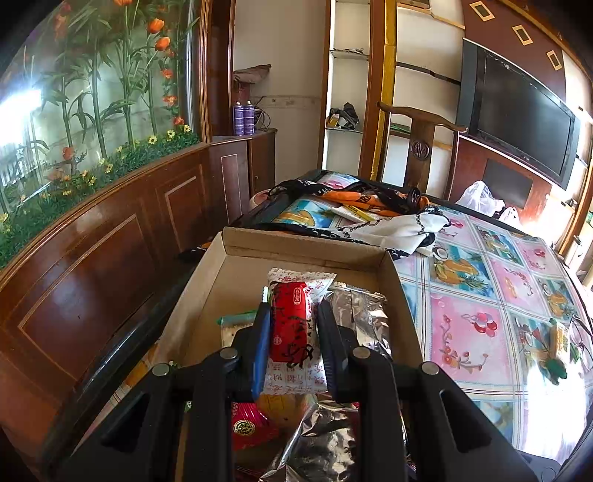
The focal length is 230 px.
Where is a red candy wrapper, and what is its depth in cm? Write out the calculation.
Pixel: (291, 305)
Endpoints: (273, 322), (307, 323)
Apparent size = sqrt((307 - 273)^2 + (323 - 322)^2) = 34 px
Physical size ≈ 1.6 cm
Distance from the camera = focal length * physical size / apparent size = 230 * 1.6 / 34 = 10.8 cm
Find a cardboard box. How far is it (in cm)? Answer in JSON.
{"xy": [227, 281], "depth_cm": 24.7}
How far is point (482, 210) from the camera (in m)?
1.02
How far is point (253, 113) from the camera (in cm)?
118.6
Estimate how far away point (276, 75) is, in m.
1.25
